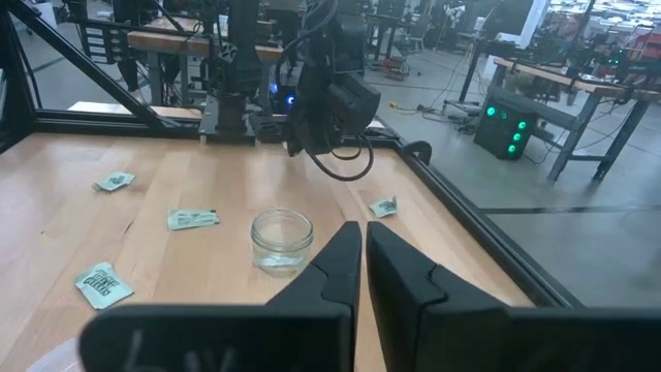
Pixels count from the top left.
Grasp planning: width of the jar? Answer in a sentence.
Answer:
The span of the jar from edge to edge is 6.5 cm.
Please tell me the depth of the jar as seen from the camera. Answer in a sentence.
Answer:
From the lens, the jar is about 40.0 cm away.
